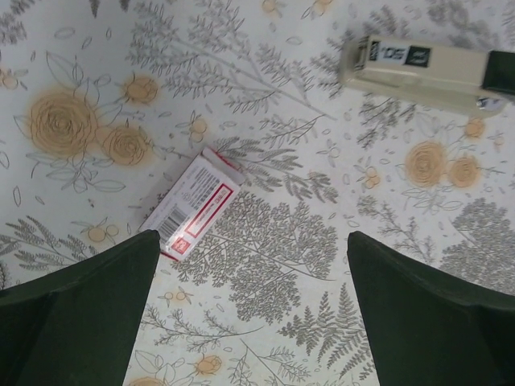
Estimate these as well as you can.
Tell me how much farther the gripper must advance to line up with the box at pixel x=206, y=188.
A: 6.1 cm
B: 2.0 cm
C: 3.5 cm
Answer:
A
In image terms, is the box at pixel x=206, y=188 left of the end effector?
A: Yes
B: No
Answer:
A
